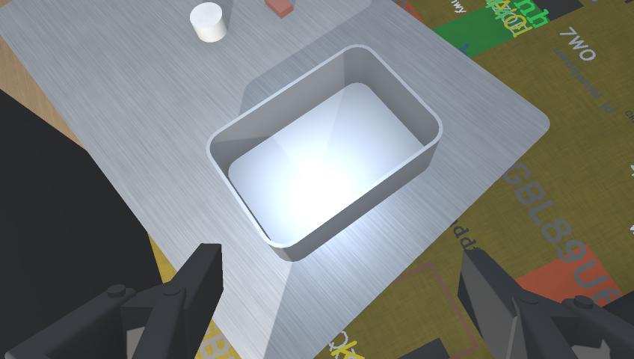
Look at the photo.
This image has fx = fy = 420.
### what correction lines the end effector up with the spot at pixel <586, 292>? horizontal and vertical
I need it in inches. Format: JSON Positive means left and up.
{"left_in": -10, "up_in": -6}

### Distance from the jaw tips to the spot at pixel <269, 164> along the approach axis, in inches? Format: JSON
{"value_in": 14}

### In order to align with the spot at pixel <269, 164>, should the arm translate left or right? Format: JSON
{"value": "left"}

### How far is the spot at pixel <347, 248> in front of your fingers, counting only the gripper's forward direction, in inches? Format: JSON
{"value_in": 11}

### Is the bin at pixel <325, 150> less than 30 in from where the fingers end? Format: JSON
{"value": true}

